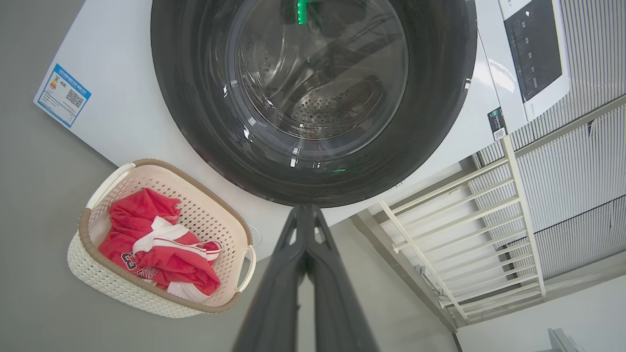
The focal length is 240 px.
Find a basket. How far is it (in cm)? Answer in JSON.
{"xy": [209, 218], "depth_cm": 57.1}
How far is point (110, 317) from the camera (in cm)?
39.6
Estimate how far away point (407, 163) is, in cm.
44.0
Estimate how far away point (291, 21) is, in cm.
38.0
